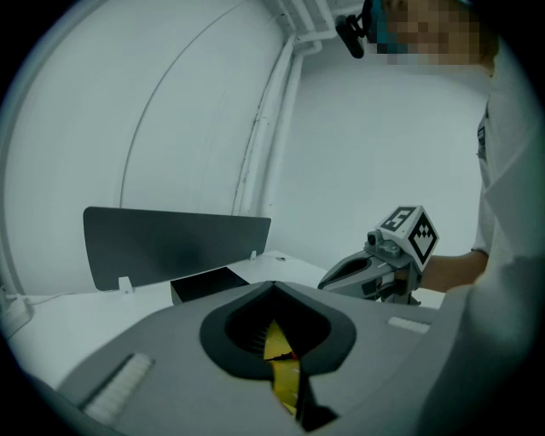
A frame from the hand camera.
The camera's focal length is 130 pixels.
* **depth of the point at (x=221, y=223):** 49.9 centimetres
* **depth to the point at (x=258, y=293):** 8.2 centimetres
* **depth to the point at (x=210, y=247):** 48.2 centimetres
